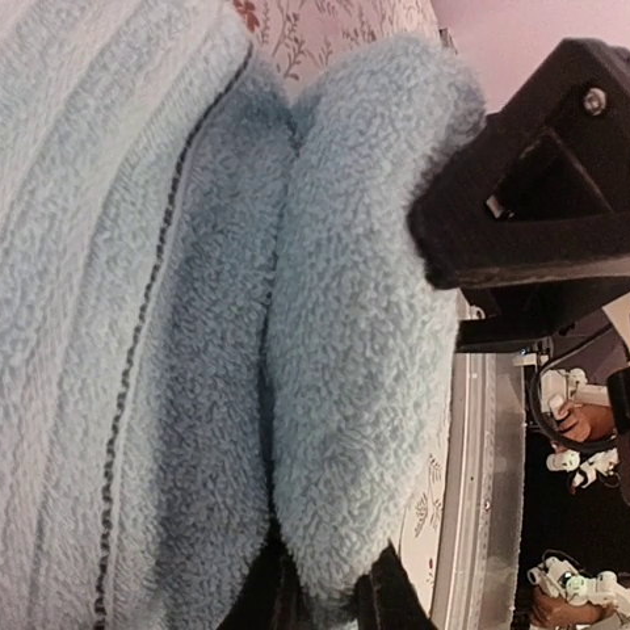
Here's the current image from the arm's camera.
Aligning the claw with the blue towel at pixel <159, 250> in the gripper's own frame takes 3 cm left and 6 cm up.
